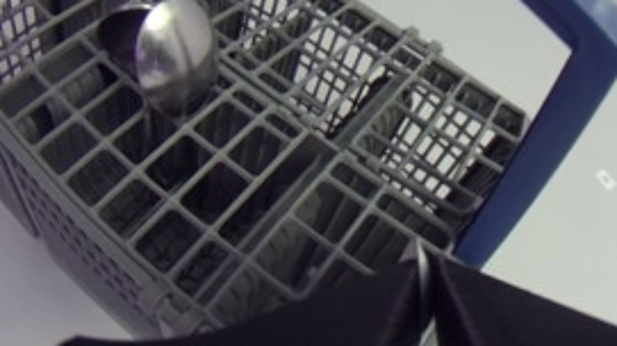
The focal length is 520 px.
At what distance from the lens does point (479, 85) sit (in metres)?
0.195

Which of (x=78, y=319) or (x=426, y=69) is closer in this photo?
(x=426, y=69)

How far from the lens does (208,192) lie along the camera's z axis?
0.162 meters

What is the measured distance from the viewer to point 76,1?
0.182 meters

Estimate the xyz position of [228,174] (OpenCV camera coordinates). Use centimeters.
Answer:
(-2.5, 0.1, 15.9)

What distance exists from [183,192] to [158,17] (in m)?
0.051

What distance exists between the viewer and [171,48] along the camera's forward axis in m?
0.138

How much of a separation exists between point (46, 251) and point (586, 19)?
10.12 inches

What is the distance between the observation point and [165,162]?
0.492 feet

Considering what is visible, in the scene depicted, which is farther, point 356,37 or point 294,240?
point 356,37

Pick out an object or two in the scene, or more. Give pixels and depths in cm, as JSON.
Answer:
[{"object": "spoon", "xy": [171, 46], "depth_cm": 13.8}]

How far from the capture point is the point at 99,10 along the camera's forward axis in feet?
0.596

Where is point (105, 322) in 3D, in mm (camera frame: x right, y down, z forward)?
(-102, 72, 233)

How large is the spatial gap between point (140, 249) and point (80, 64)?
2.44 inches

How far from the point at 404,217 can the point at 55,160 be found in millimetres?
104

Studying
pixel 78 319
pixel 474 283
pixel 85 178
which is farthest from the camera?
pixel 78 319

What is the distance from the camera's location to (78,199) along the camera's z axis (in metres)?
0.130

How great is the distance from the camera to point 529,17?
479 millimetres
